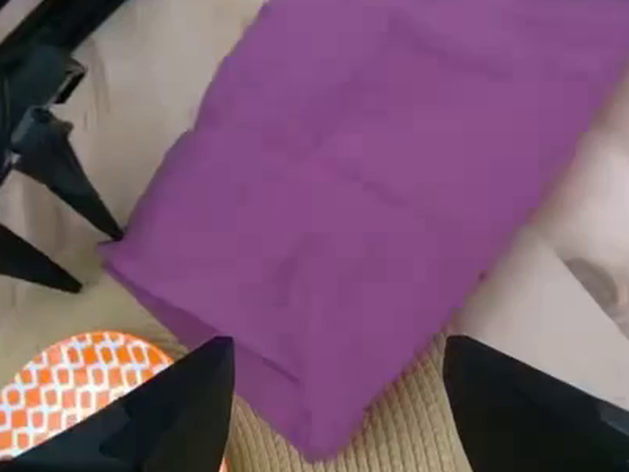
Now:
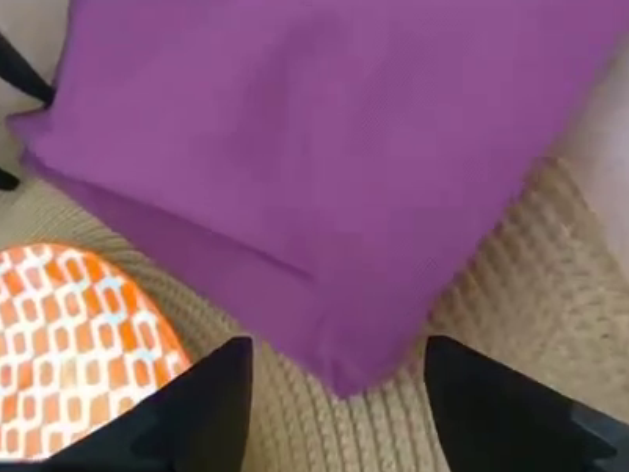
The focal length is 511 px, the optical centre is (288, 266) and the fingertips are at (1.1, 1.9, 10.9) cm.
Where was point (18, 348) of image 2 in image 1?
[83, 403]
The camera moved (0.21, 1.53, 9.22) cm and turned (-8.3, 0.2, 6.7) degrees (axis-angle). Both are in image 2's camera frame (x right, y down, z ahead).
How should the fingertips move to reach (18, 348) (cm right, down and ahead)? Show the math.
Same point in image 1: (83, 403)
Lens distortion: small
Corrected for the turn = (83, 403) rotated by (8.3, -0.2, -6.7) degrees = (100, 349)
Parallax in x = 100 − 18 = 82 px
Pixels from centre = 100 − 288 = -188 px
Depth = (focal length × move right − pixels from centre × move ahead) ÷ parallax = (511 × 0.21 − (-188) × 9.22) ÷ 82 = (107.31 − (-1733.36)) ÷ 82 = 1840.67 ÷ 82 = 22.4 cm
Right of the camera ≈ -12.0 cm
Down from the camera ≈ 3.6 cm
Offset = (right, down, depth) − fingertips = (-12.0, 3.6, 22.4) − (1.1, 1.9, 10.9) = (-13.1, 1.7, 11.5) cm
If I closed now, would that point be between the fingertips? no
